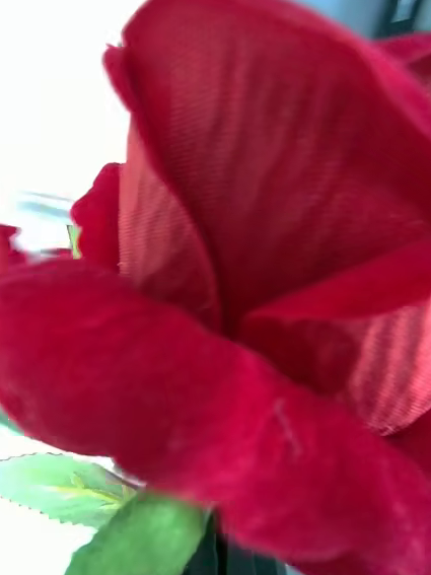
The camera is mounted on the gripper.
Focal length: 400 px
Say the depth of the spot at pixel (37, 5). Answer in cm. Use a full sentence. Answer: The scene depth at the spot at pixel (37, 5) is 25.2cm.
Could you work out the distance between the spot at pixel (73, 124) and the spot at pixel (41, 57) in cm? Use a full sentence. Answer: The distance of the spot at pixel (73, 124) from the spot at pixel (41, 57) is about 4.5cm.
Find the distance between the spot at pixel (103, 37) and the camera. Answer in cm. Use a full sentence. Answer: The depth of the spot at pixel (103, 37) is 27.8cm.
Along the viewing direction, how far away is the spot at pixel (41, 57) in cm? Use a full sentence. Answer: The z-distance from the camera to the spot at pixel (41, 57) is 26.0cm.
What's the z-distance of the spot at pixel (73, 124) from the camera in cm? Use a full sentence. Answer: The distance between the lens and the spot at pixel (73, 124) is 28.0cm.
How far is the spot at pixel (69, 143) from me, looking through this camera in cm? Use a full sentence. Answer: From the viewpoint of this photo, the spot at pixel (69, 143) is 28.1cm away.
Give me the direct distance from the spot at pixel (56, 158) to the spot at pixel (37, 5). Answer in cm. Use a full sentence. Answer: The segment joining the spot at pixel (56, 158) and the spot at pixel (37, 5) has a length of 9.7cm.
